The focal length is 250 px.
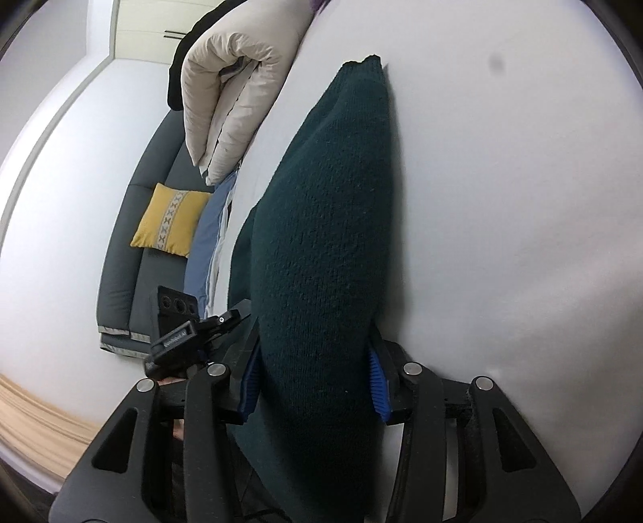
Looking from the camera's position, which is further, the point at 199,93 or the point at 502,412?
the point at 199,93

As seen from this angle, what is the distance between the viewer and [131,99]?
59.39 inches

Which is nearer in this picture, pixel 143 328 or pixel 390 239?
pixel 390 239

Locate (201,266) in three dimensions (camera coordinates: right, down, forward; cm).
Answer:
(-48.4, 1.3, 98.2)

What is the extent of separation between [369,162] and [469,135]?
0.053 meters

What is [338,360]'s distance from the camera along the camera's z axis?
0.095m

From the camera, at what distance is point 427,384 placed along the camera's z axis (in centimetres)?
6.8

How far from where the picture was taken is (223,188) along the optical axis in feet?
3.585

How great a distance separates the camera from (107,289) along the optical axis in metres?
1.162

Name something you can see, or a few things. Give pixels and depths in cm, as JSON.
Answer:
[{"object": "folded cream duvet", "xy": [237, 88], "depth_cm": 69.8}]

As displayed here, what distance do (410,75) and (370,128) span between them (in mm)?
62

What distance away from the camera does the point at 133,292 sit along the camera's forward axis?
1255 mm

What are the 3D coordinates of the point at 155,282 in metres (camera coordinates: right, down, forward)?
(-0.969, 0.116, 1.287)

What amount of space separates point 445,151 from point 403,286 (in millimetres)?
68

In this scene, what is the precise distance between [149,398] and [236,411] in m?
0.029

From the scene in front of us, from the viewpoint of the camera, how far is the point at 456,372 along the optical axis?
0.076m

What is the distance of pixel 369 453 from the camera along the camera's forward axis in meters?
0.091

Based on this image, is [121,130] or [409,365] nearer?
[409,365]
